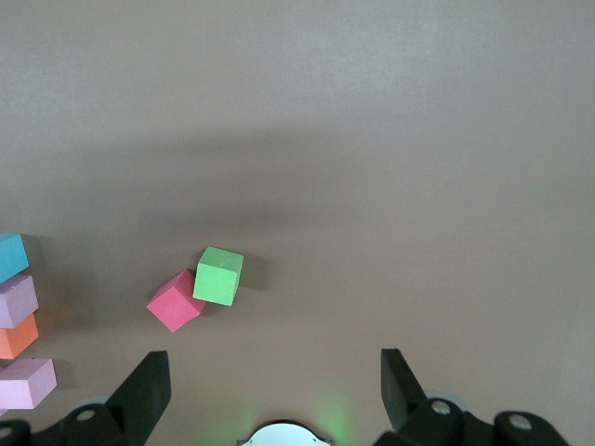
If the wrist camera were aimed at the green cube at [219, 267], which way should it pan to aim at the orange block at [15, 339], left or right?
A. left
B. right
-> A
Starting from the middle of the photo, should the arm slide left or right to touch the pink matte cube at [17, 292]?
A. left
B. right
-> A
Which side of the green cube at [219, 267], left or right in the camera view, faces away from the pink matte cube at [17, 292]?
A. left
B. right
-> B
If pixel rows were numbered from the bottom of the photo upward, which of the pink matte cube at [17, 292] or the pink block at [28, 380] would sit on a lower-numbered row?
A. the pink matte cube
B. the pink block
-> B
Sorting by position in the frame with the lowest in the image listed first, which of the green cube at [219, 267] or the orange block at [15, 339] comes first?
A. the green cube
B. the orange block
-> B
